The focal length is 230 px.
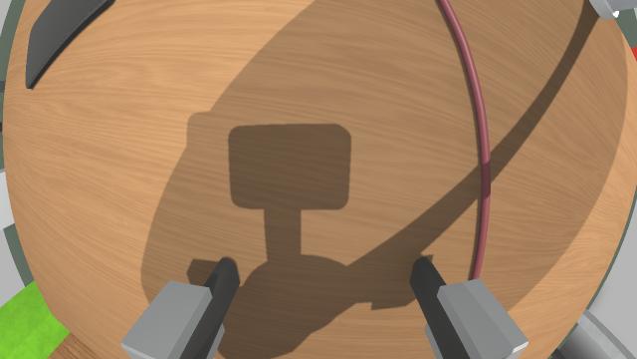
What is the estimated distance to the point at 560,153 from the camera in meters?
0.09

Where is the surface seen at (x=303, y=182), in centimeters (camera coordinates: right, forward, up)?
(-0.6, 9.4, -0.1)

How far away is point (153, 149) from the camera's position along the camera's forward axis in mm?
90

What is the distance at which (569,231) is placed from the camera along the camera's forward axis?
104 mm

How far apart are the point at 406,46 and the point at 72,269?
0.30m

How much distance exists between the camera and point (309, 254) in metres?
0.10

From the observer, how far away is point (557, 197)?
0.317 ft

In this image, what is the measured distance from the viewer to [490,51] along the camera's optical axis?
0.08 meters

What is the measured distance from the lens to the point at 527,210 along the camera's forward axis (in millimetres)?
98

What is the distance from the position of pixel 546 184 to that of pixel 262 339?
0.20m

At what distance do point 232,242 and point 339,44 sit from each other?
0.10 meters

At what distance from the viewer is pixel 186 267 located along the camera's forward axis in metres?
0.11

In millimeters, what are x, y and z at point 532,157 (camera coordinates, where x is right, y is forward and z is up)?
(119, 91, 13)

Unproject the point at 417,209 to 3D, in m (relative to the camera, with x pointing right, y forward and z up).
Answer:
(0.044, 0.097, -0.014)

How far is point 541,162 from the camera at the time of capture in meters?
0.09

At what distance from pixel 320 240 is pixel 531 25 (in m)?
0.17

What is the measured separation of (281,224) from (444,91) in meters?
0.09

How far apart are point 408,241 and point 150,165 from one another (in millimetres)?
129
